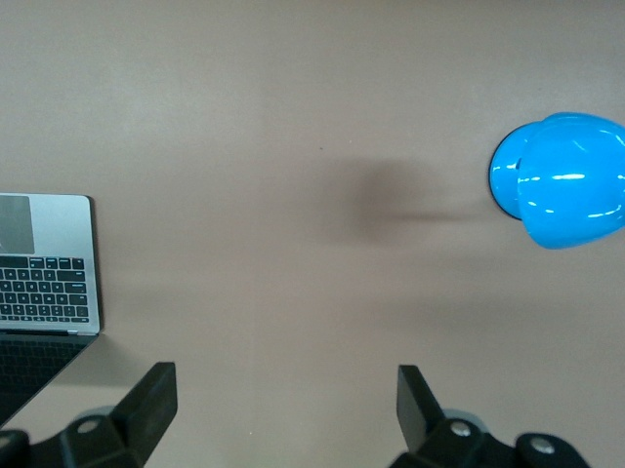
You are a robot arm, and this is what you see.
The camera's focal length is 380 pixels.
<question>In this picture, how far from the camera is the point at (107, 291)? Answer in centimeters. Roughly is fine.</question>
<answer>57</answer>
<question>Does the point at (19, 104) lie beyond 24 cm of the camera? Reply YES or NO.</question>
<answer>YES</answer>
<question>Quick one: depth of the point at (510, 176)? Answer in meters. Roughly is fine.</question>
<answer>0.52</answer>
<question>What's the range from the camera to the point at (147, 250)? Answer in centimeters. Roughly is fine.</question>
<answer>56</answer>
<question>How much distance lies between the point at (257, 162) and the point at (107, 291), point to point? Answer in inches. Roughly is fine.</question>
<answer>12</answer>
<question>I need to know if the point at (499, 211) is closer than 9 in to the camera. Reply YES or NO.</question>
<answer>NO</answer>
